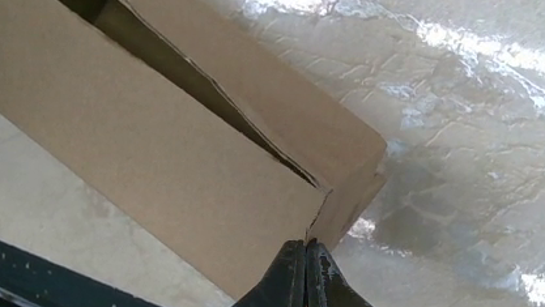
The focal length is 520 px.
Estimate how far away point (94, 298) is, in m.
0.30
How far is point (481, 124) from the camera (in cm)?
23.5
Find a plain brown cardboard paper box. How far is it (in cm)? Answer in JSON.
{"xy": [183, 120], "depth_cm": 16.9}
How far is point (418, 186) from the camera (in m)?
0.24
